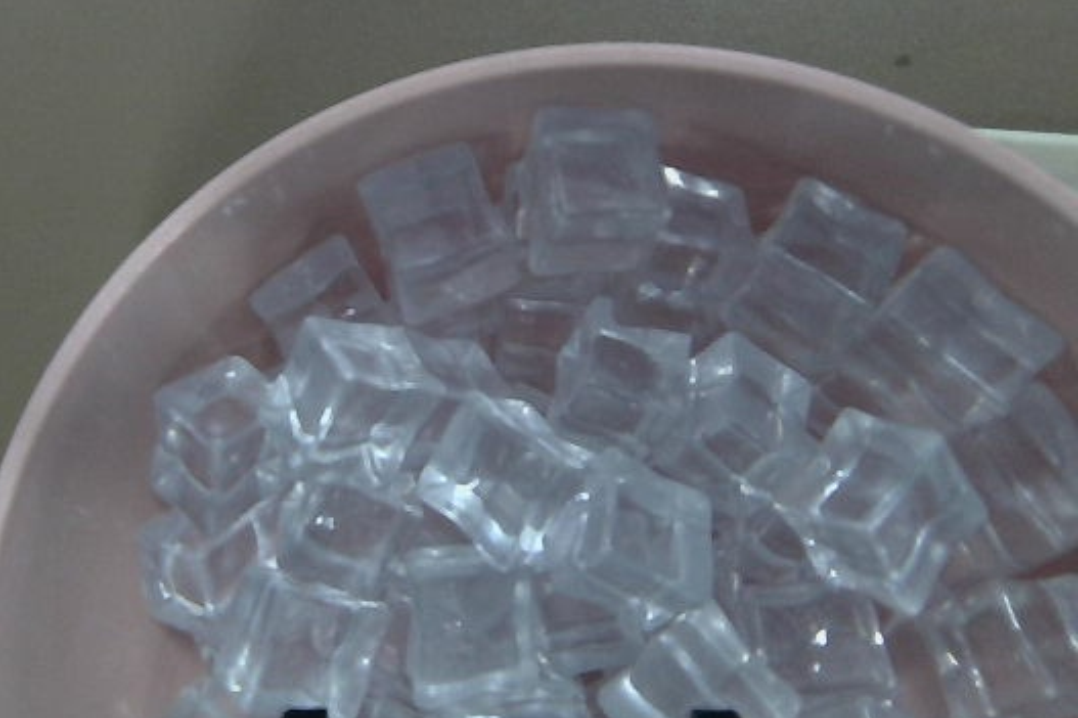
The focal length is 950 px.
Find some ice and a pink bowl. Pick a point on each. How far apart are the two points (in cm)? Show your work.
Ice: pixel (448, 248), depth ~ 16.9 cm
Pink bowl: pixel (62, 649), depth ~ 16.7 cm
Gap across the image ~ 9.8 cm
Depth gap = 16.9 - 16.7 = 0.2 cm
Straight-line distance = sqrt(gap across the image**2 + depth gap**2) = sqrt(9.8**2 + 0.2**2) = 9.8 cm
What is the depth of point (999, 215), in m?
0.139
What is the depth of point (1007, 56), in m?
0.226
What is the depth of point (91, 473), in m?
0.168
